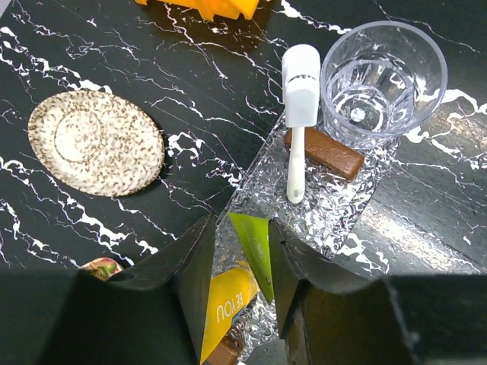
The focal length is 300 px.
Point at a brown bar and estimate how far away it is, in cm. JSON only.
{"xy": [329, 152], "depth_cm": 21.6}
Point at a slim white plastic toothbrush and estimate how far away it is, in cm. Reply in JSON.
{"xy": [301, 66], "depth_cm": 11.3}
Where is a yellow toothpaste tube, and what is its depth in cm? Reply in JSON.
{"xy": [232, 288], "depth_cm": 20.2}
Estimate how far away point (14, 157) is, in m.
0.372
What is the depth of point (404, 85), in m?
0.248
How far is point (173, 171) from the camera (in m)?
0.328
